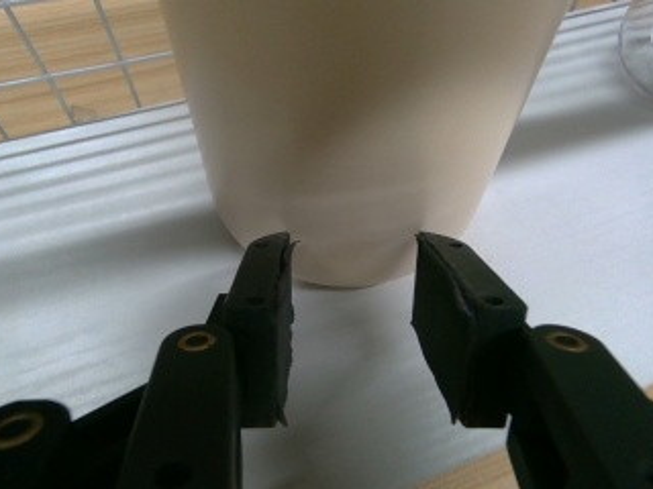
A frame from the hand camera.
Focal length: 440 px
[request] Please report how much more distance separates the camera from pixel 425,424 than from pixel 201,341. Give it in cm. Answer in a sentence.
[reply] Depth-wise, pixel 425,424 exceeds pixel 201,341 by 4.6 centimetres.
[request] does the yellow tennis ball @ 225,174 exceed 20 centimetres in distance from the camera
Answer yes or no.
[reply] This image doesn't seem to have a yellow tennis ball in it.
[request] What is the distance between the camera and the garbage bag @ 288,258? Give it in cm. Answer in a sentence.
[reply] The camera can't see the garbage bag from here.
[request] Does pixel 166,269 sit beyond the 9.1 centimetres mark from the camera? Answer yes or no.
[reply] Yes.
